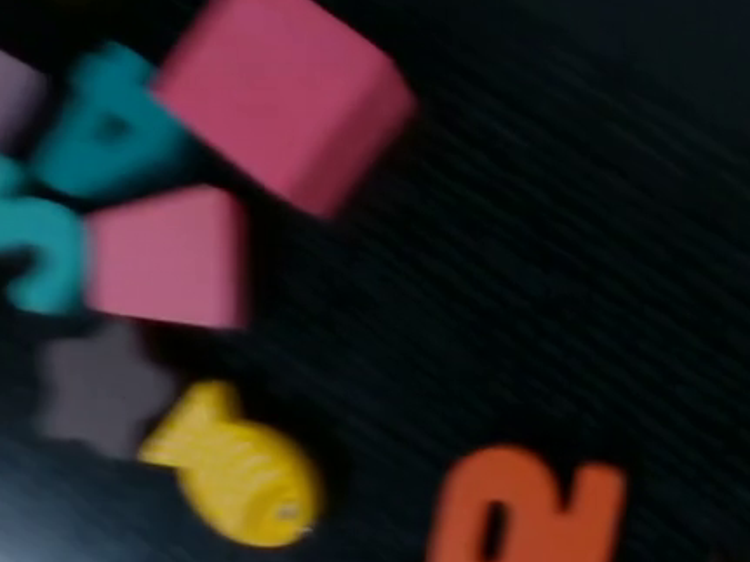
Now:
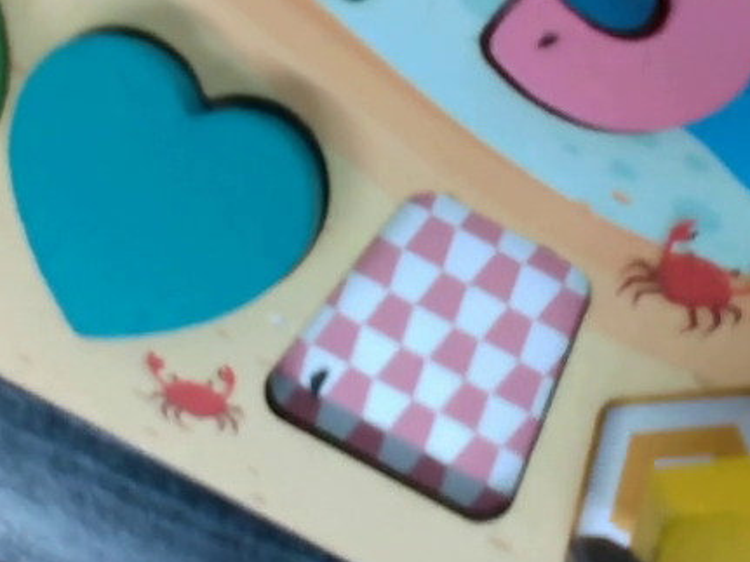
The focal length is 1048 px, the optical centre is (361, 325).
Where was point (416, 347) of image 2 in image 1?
out of view
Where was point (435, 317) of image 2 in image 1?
out of view
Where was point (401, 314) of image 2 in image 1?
out of view
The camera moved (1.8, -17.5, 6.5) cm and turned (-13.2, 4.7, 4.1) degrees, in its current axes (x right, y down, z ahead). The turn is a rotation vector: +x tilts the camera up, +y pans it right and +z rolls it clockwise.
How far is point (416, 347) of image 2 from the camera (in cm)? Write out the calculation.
Same point in image 1: out of view, so can't triangulate
Depth by eye: about 11.8 cm
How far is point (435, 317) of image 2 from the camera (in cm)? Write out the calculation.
Same point in image 1: out of view, so can't triangulate
Depth by eye: about 11.7 cm
